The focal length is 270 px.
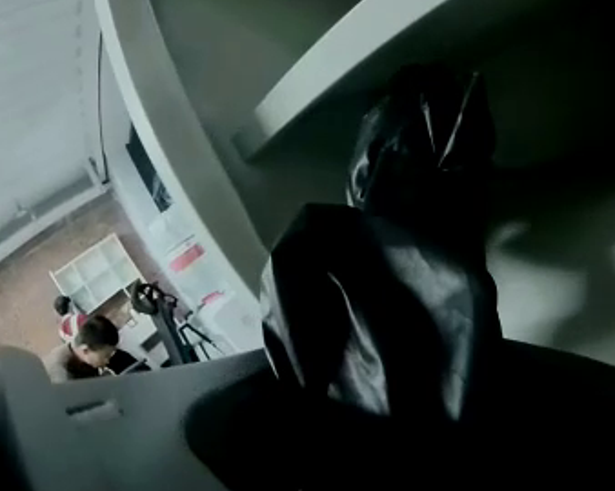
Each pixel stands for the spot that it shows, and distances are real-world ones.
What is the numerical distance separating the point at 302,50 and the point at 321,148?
108mm

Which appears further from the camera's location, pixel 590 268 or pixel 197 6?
pixel 197 6

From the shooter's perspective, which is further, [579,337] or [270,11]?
[270,11]

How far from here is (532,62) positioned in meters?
0.232

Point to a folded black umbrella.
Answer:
(388,280)

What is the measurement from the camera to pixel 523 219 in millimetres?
236

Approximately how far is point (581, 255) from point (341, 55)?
227mm

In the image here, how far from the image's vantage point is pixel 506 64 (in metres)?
0.258

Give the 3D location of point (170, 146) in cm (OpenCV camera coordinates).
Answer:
(-7.7, -5.1, 14.9)

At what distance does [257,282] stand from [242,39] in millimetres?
198

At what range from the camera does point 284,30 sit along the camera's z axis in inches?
9.02

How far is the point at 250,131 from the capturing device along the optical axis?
0.598 feet

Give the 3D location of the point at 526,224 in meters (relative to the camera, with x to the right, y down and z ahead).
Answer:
(0.226, -0.017, 0.226)

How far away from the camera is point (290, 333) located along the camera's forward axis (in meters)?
0.090

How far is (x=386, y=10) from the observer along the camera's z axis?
0.083 metres

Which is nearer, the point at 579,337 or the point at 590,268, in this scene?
the point at 579,337

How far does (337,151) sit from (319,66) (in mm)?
121

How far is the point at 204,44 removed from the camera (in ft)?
0.629
